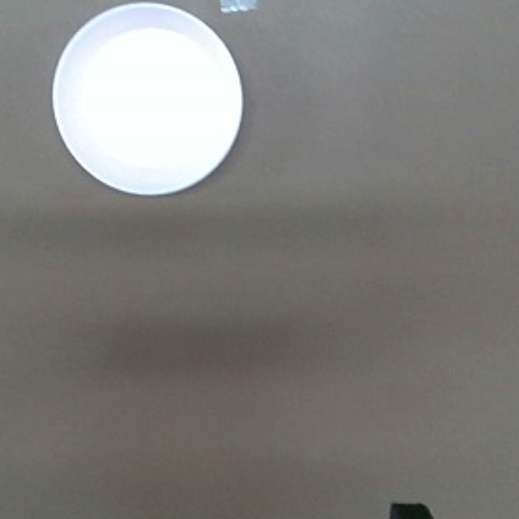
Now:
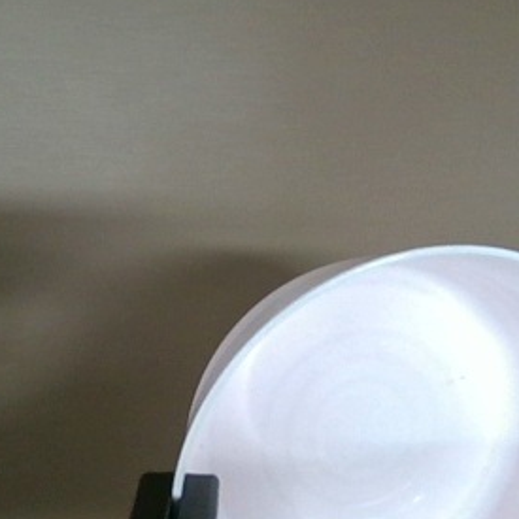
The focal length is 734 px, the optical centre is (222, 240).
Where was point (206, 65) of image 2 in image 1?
out of view
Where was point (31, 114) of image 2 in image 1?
out of view
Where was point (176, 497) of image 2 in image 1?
on the gripper
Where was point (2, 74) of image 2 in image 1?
out of view
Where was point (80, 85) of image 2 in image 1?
out of view
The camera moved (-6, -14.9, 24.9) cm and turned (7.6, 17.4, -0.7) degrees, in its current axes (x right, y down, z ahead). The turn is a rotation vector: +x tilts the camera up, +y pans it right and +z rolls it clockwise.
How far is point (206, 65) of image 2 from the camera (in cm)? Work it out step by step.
In image 1: out of view, so can't triangulate
Estimated depth: about 24.6 cm
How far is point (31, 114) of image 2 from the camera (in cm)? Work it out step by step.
In image 1: out of view, so can't triangulate
Estimated depth: about 23.1 cm
